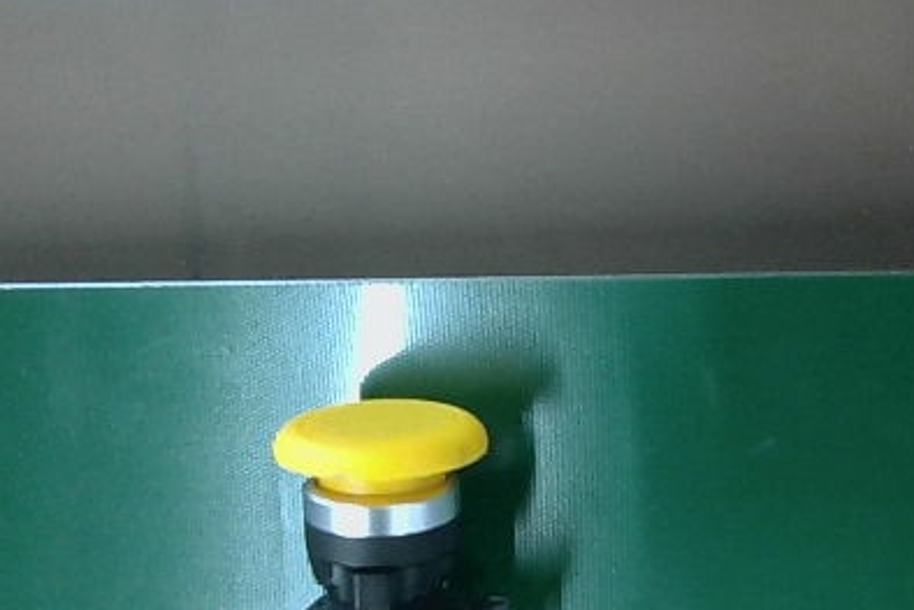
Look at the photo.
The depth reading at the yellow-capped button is 19.2 centimeters.
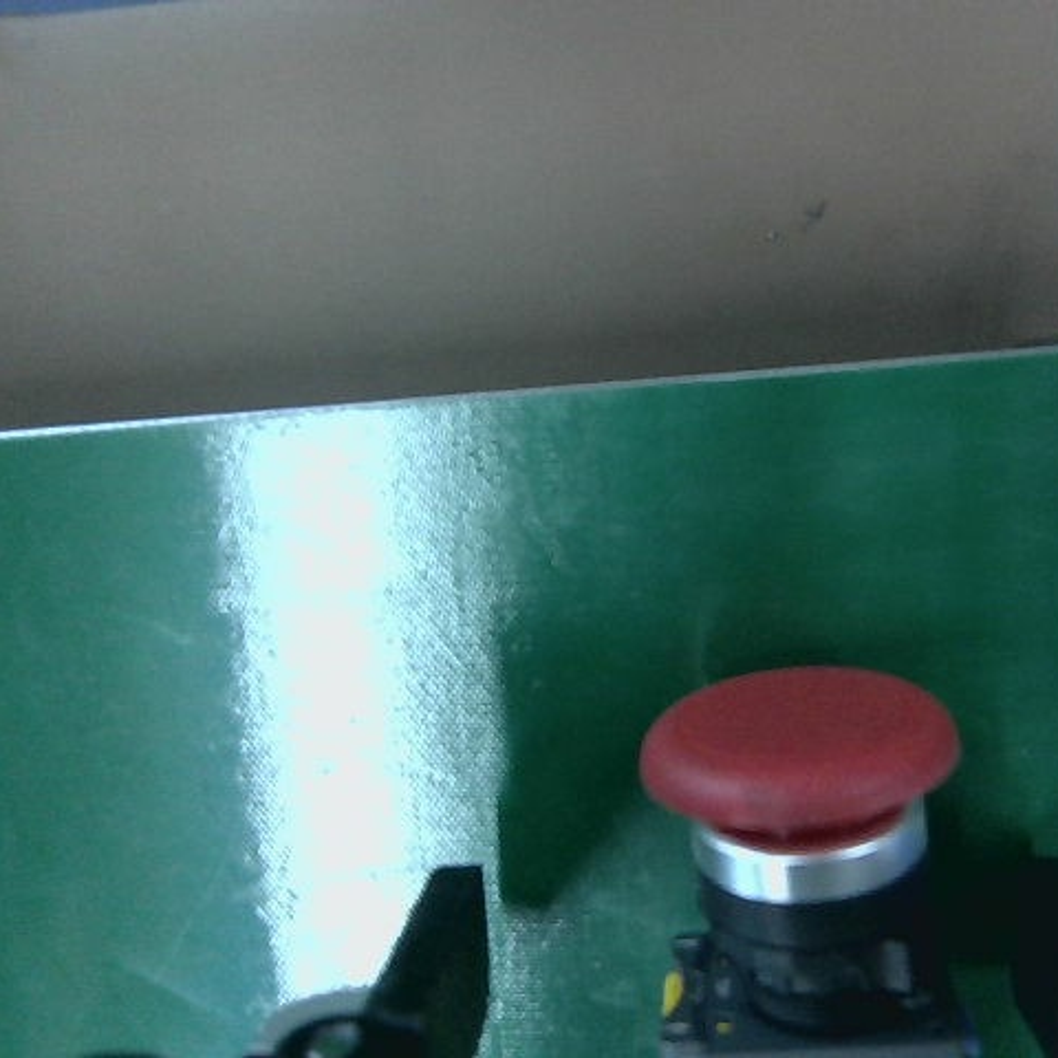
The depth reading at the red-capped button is 13.0 centimeters.
